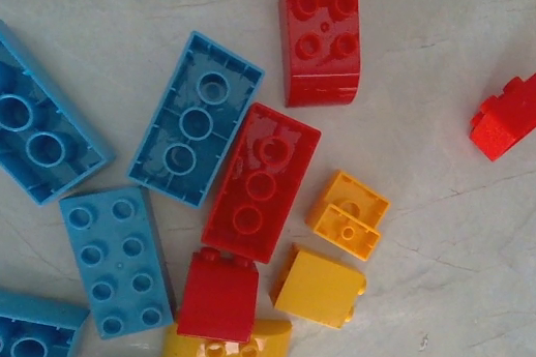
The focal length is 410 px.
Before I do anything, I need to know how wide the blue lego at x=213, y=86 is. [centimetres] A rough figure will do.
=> 3 cm
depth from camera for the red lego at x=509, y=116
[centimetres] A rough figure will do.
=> 19 cm
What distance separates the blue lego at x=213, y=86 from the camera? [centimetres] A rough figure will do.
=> 17 cm
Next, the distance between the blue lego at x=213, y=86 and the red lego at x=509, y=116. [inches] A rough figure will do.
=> 5 in
